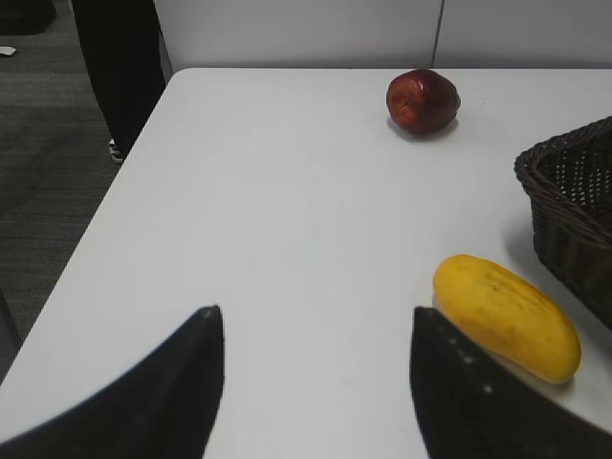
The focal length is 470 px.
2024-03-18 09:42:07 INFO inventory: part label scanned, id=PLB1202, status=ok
**How far is the white table located at (288, 211) to point (163, 392) (meters)? Answer in JSON.**
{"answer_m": 0.414}

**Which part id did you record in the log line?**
The recorded part id is PLB1202.

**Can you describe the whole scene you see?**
I see a white tabletop with a dark red, apple-like object near its far edge and a plump yellow object toward the right. Part of a dark woven basket shows at the right edge of the view. Two dark, blurry gripper fingers reach in from the bottom, and a dark grey floor is visible on the left.

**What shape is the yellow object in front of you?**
It is a plump, elongated shape with rounded ends.

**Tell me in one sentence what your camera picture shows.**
It shows a white table holding a red fruit-like item, a yellow elongated item and part of a dark woven basket, with my gripper fingers at the bottom.

**How far from the camera would you say point (218, 66) is (meters)? Answer in JSON.**
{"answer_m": 0.711}

